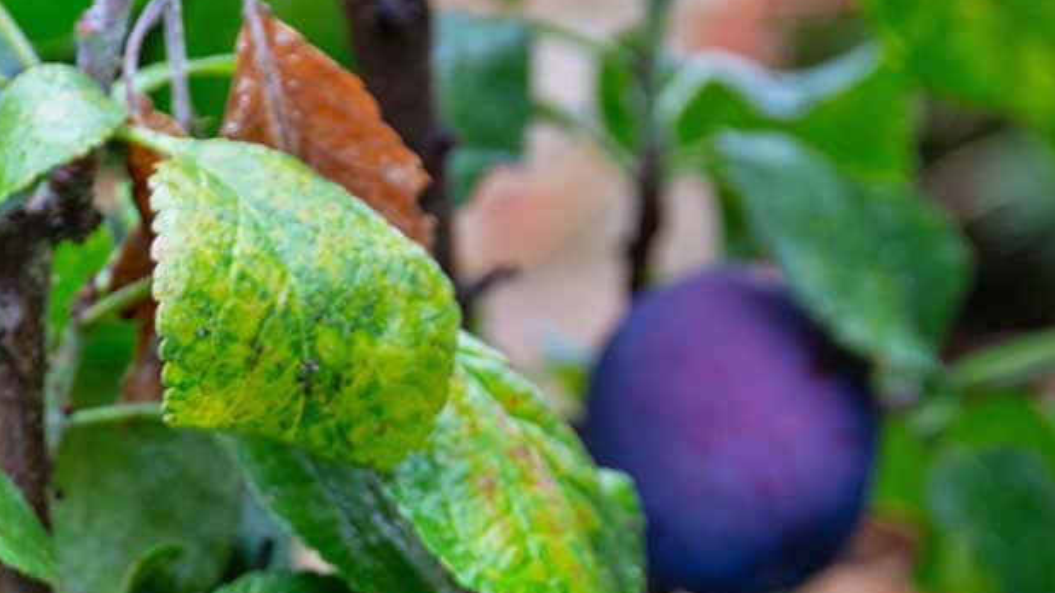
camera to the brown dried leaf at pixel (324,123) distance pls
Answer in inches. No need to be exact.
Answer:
Approximately 16 inches
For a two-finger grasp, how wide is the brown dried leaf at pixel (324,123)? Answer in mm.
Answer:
Approximately 28 millimetres
